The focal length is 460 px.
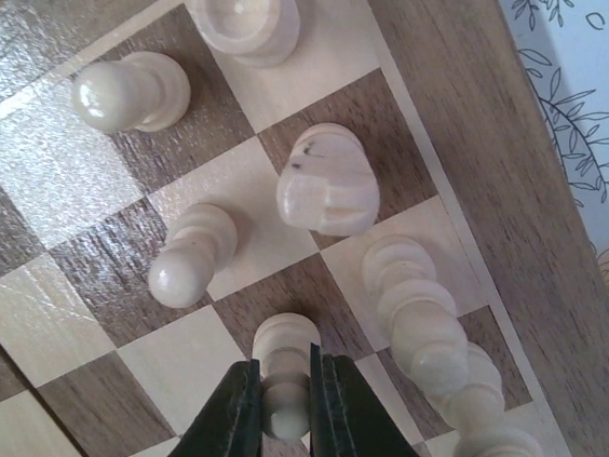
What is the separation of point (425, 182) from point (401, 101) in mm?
19

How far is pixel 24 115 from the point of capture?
0.330 feet

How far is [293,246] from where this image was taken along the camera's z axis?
0.109 m

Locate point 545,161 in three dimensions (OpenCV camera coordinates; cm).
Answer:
(5.2, -1.4, 10.1)

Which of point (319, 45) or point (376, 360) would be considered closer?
point (319, 45)

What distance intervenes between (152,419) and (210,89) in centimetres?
9.0

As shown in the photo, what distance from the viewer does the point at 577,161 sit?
0.412ft

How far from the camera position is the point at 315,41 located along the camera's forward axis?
0.095 metres

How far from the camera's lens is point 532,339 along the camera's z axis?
115 millimetres

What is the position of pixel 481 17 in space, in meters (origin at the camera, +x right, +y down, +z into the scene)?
(0.035, -0.042, 0.093)

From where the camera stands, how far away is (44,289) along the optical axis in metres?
0.114

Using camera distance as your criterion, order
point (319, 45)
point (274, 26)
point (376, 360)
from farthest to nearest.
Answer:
point (376, 360) > point (319, 45) > point (274, 26)

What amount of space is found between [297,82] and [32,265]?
7.9 centimetres

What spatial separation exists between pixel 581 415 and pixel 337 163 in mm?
100

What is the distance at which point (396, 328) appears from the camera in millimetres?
78

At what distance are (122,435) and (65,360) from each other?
27 millimetres

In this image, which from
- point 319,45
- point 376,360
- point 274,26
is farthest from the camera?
point 376,360

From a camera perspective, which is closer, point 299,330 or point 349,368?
point 349,368

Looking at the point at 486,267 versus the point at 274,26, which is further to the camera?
the point at 486,267

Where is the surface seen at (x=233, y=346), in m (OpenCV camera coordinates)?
(-0.018, 0.030, 0.118)

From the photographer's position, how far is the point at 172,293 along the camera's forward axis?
8.3 cm

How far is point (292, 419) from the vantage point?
0.084m
